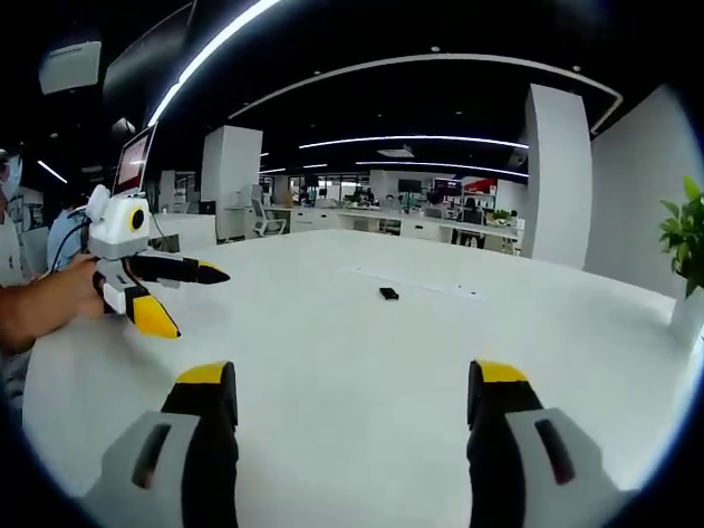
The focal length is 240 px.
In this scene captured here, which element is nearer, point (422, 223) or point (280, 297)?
point (280, 297)

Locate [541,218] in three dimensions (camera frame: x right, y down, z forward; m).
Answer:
(1.924, -0.462, 1.762)

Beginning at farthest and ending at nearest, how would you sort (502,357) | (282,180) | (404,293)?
(282,180) > (404,293) > (502,357)

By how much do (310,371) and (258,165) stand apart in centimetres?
534.3

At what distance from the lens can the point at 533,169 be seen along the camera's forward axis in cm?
186.7

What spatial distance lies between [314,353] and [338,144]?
5.248 m

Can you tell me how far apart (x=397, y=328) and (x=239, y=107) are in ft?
14.890

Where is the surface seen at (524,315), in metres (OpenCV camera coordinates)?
(0.262, 0.078, 0.278)

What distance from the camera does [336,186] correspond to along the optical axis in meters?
4.927

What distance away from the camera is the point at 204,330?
0.220 m

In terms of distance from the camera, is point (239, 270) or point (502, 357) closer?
point (502, 357)

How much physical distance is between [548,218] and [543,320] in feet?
7.577

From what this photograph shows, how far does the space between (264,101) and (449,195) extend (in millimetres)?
4012

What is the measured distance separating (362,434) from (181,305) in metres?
0.297

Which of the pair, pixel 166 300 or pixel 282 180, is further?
pixel 282 180

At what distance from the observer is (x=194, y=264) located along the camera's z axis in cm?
25.8

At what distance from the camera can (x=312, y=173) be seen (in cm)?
501.2

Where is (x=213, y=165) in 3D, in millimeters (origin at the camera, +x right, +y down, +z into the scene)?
(-2926, -2078, 4008)

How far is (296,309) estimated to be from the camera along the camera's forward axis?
295 millimetres

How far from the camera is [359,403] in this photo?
0.495ft

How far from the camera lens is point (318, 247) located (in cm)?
68.9

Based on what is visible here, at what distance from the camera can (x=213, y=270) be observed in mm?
276

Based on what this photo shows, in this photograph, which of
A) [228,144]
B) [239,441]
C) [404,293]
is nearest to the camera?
[239,441]
